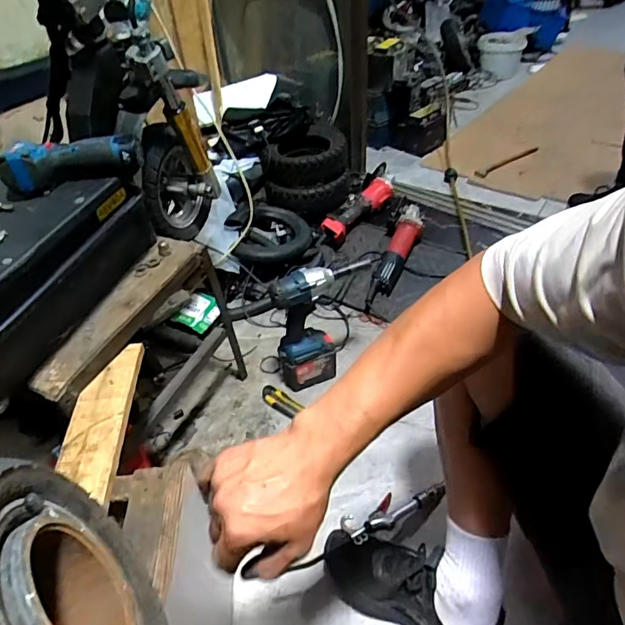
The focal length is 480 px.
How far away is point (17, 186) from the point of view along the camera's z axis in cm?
65.4

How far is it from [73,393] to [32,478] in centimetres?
28.1

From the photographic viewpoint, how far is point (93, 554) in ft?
1.331

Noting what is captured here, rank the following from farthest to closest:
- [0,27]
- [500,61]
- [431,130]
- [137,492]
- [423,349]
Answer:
[500,61] → [431,130] → [0,27] → [137,492] → [423,349]

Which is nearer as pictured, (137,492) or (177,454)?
(137,492)

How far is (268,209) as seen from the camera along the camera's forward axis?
1.419 metres

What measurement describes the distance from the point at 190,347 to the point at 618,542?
3.159 feet

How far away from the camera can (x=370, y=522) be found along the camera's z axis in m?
0.773

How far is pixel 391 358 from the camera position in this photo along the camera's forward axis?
425mm

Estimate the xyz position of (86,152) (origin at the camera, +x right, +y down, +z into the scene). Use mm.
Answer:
(-322, -229, 682)

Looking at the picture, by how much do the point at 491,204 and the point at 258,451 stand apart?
1280 mm

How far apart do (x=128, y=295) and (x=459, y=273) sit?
521 mm

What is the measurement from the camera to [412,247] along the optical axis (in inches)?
49.98

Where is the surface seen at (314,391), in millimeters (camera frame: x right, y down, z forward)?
(5, 174, 1058)

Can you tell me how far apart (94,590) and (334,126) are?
4.895 feet

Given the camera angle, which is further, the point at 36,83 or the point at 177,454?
the point at 36,83

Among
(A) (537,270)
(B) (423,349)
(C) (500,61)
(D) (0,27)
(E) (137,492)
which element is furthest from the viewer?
(C) (500,61)

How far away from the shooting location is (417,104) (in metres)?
1.799

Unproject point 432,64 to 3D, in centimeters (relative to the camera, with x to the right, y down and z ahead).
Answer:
(51.8, -107.4, 207.3)

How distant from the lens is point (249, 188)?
4.582 feet

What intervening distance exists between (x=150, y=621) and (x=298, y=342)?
0.625 m

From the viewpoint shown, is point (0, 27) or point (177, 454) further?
point (0, 27)

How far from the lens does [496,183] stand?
156.0 cm
